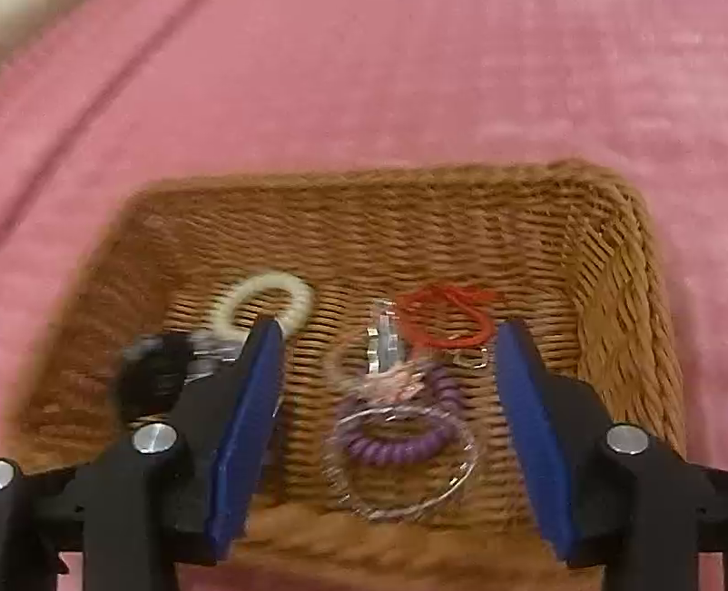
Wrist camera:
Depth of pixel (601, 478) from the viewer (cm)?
7.4 cm

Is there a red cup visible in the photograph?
No, there is no red cup visible in the photograph.

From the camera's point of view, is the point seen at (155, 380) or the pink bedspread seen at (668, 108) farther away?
The pink bedspread

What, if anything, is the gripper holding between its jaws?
The gripper is not holding anything, as its jaws are open.

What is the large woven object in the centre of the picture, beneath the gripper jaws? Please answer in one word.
Basket

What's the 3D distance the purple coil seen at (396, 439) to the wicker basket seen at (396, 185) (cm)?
12.2 cm

